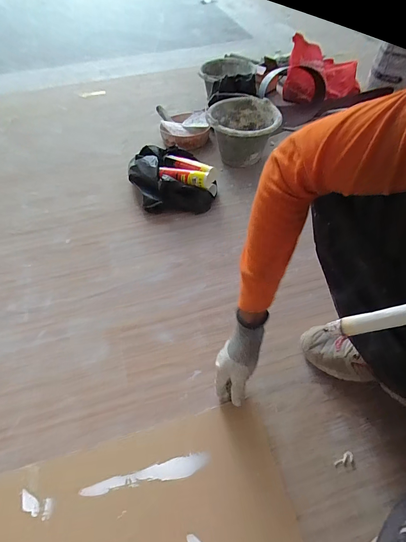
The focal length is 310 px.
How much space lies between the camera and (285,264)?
0.500 metres

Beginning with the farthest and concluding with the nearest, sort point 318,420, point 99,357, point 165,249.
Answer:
point 165,249 > point 99,357 > point 318,420

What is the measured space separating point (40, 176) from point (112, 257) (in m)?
0.532

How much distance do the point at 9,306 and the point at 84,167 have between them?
59.5cm

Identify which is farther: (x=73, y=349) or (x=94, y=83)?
(x=94, y=83)

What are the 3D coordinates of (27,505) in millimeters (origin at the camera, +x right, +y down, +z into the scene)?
(-308, 411, 547)

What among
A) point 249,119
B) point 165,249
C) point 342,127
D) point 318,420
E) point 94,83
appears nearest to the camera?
point 342,127

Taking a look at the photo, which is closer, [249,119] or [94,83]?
[249,119]

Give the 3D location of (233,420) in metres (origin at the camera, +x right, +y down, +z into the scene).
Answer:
(0.061, 0.300, 0.629)

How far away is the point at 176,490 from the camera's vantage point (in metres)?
0.555

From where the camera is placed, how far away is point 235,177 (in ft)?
3.734

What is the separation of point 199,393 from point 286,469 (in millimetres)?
214

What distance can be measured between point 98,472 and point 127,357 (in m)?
0.228

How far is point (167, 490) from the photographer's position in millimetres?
555

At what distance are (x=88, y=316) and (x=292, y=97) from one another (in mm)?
1248

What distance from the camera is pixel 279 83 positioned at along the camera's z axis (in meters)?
1.406

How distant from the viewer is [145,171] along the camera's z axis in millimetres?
1014

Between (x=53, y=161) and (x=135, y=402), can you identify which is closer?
(x=135, y=402)

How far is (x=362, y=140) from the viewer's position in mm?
318

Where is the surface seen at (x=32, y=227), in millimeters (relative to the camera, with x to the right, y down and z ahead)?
(-547, -138, 998)

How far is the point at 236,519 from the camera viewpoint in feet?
1.752

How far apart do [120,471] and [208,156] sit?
1039mm

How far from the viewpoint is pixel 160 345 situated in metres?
0.738
